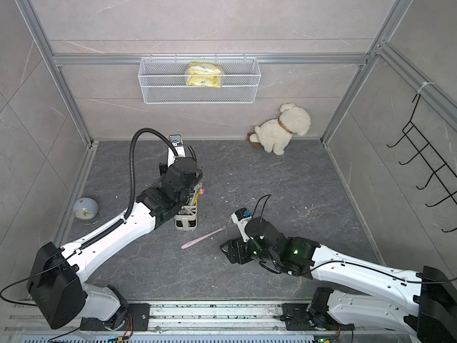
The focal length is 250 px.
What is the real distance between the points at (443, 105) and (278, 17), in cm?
53.3
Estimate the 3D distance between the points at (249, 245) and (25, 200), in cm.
73.3
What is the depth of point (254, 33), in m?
0.879
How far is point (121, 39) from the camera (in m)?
0.899
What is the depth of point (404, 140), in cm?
79.9
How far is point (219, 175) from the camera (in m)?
1.100
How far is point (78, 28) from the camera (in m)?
0.866
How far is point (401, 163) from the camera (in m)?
0.783
